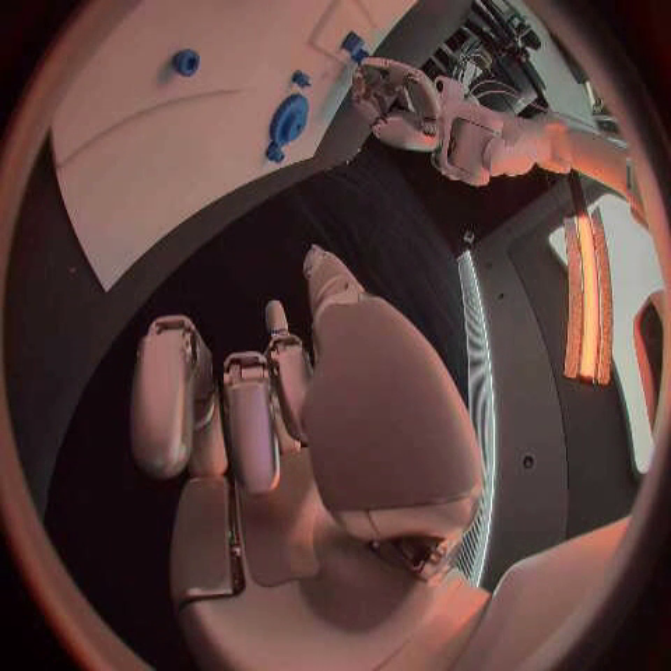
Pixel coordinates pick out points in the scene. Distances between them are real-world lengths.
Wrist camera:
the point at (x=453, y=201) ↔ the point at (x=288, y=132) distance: 260.8 centimeters
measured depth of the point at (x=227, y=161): 15.5 centimeters
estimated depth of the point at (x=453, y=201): 186.1 centimeters
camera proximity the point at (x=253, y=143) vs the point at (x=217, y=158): The point at (x=217, y=158)
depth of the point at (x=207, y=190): 16.0 centimeters
